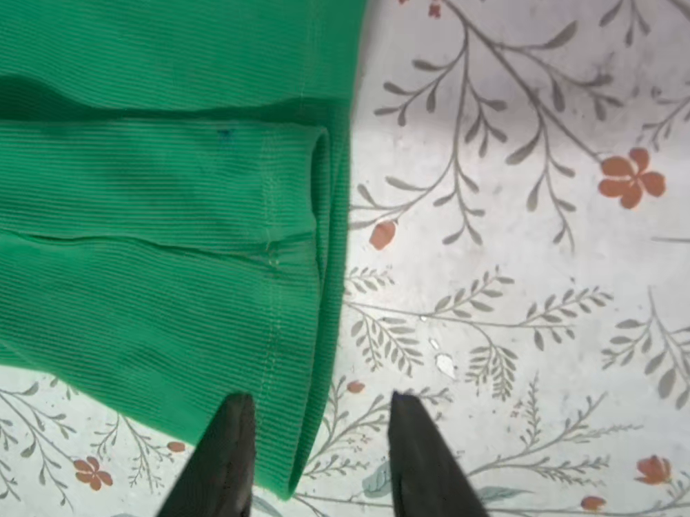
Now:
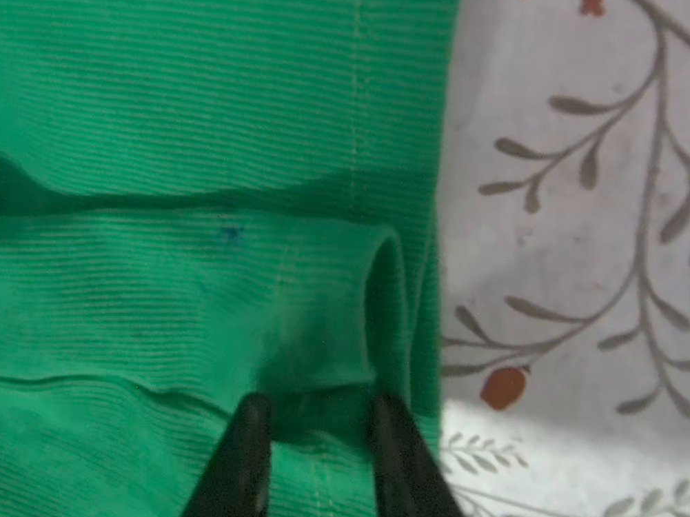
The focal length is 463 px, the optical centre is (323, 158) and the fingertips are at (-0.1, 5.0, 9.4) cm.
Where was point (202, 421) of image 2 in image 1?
[200, 262]
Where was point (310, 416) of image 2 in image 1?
[274, 255]
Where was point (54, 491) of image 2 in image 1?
[70, 326]
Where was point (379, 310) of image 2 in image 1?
[315, 184]
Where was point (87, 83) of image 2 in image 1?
[125, 27]
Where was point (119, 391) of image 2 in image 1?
[132, 247]
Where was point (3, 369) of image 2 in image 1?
[45, 230]
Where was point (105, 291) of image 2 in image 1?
[128, 174]
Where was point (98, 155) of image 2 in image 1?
[127, 79]
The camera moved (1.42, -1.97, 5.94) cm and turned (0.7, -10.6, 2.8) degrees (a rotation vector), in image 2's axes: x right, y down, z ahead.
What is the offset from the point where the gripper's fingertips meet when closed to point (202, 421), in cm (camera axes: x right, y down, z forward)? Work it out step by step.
Match in image 1: (200, 262)
Lens distortion: small
Without the rotation = (200, 262) rotated by (-0.7, 10.6, -2.8) degrees = (293, 268)
Disparity in y = 268 − 421 = -153 px
Pixels from centre = 268 − 158 = 110 px
Depth = (focal length × move down − pixels from centre × move ahead) ÷ disparity = (463 × (-1.97) − 110 × 5.94) ÷ (-153) = (-912.11 − 653.4) ÷ (-153) = -1565.51 ÷ (-153) = 10.2 cm
Right of the camera ≈ -2.7 cm
Down from the camera ≈ 5.4 cm
Offset = (right, down, depth) − fingertips = (-2.7, 5.4, 10.2) − (-0.1, 5.0, 9.4) = (-2.6, 0.4, 0.8) cm
Is that point where the fingertips would close? maybe
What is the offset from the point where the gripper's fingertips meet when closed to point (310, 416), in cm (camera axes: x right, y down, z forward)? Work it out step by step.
Match in image 1: (274, 255)
Lens distortion: small
Without the rotation = (274, 255) rotated by (-0.7, 10.6, -2.8) degrees = (365, 261)
Disparity in y = 261 − 416 = -155 px
Pixels from centre = 261 − 158 = 103 px
Depth = (focal length × move down − pixels from centre × move ahead) ÷ disparity = (463 × (-1.97) − 103 × 5.94) ÷ (-155) = (-912.11 − 611.82) ÷ (-155) = -1523.93 ÷ (-155) = 9.8 cm
Right of the camera ≈ -0.3 cm
Down from the camera ≈ 5.1 cm
Offset = (right, down, depth) − fingertips = (-0.3, 5.1, 9.8) − (-0.1, 5.0, 9.4) = (-0.2, 0.1, 0.4) cm
Is that point where the fingertips would close? yes
